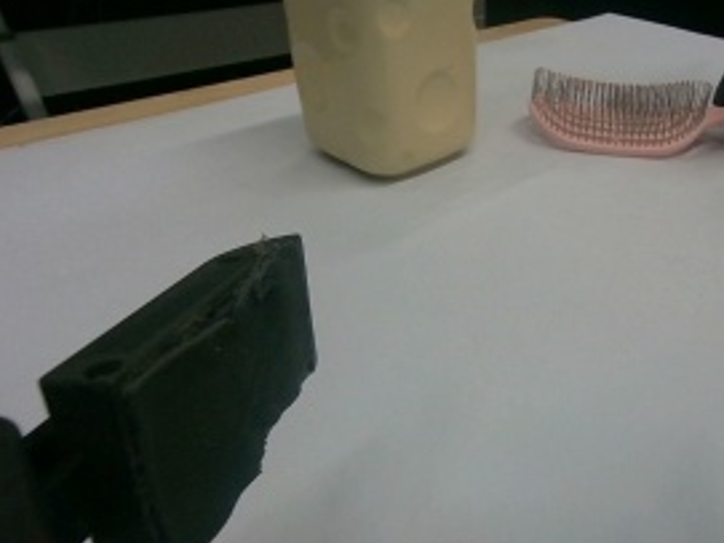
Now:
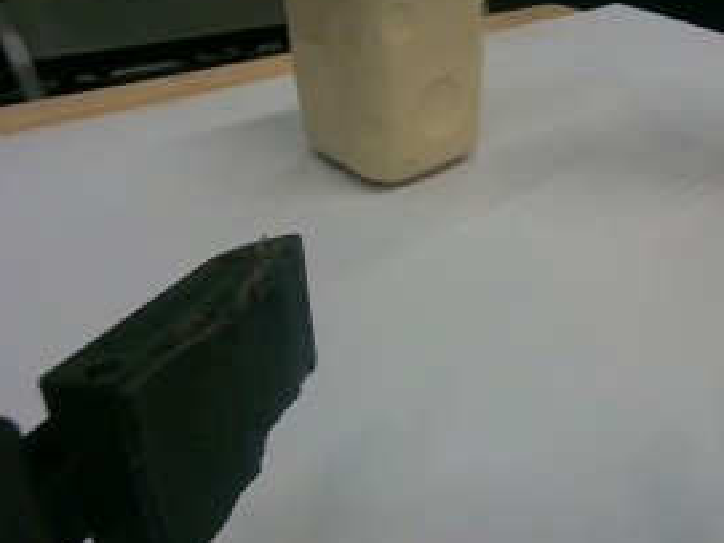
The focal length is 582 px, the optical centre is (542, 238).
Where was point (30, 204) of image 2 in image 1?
[42, 205]
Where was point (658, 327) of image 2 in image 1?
[657, 299]
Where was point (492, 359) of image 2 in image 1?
[494, 332]
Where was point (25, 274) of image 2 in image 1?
[37, 267]
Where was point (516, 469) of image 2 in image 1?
[520, 429]
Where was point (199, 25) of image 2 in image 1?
[201, 57]
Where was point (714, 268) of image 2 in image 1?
[711, 245]
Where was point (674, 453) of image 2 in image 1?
[676, 412]
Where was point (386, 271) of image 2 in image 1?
[388, 256]
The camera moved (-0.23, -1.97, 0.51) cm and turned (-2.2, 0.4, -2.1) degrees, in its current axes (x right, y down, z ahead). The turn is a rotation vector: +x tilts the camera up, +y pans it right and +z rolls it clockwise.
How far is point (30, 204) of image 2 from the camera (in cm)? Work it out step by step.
Same point in image 1: (42, 205)
Lens distortion: small
Without the rotation = (42, 205) rotated by (2.2, -0.4, 2.1) degrees = (35, 164)
Disparity in y = 164 - 204 = -40 px
Pixels from centre = 164 - 238 = -74 px
Depth = (focal length * move down - pixels from centre * move ahead) / disparity = (582 * (-1.97) - (-74) * 0.51) / (-40) = (-1146.54 - (-37.74)) / (-40) = -1108.8 / (-40) = 27.7 cm
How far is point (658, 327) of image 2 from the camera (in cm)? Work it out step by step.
Same point in image 1: (657, 299)
Lens distortion: small
Without the rotation = (657, 299) rotated by (2.2, -0.4, 2.1) degrees = (651, 280)
Disparity in y = 280 - 327 = -47 px
Pixels from centre = 280 - 238 = 42 px
Depth = (focal length * move down - pixels from centre * move ahead) / disparity = (582 * (-1.97) - 42 * 0.51) / (-47) = (-1146.54 - 21.42) / (-47) = -1167.96 / (-47) = 24.9 cm
